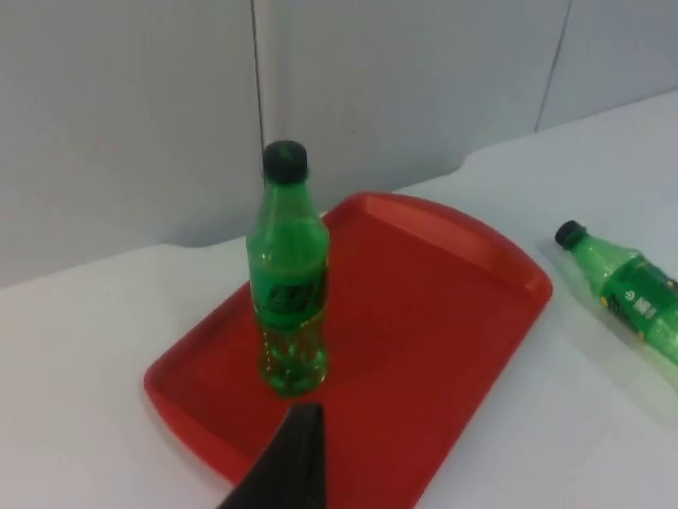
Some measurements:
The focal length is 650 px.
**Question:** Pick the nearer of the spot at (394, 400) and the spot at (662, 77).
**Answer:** the spot at (394, 400)

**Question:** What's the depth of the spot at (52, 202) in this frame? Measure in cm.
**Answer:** 62.3cm

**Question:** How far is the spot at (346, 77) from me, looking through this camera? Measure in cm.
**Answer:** 69.1cm

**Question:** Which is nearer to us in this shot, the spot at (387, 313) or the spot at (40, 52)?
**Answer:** the spot at (40, 52)

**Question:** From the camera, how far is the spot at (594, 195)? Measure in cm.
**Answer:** 81.4cm

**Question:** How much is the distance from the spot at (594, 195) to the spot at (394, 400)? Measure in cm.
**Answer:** 41.3cm

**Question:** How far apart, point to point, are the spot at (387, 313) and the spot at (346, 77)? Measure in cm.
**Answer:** 25.3cm

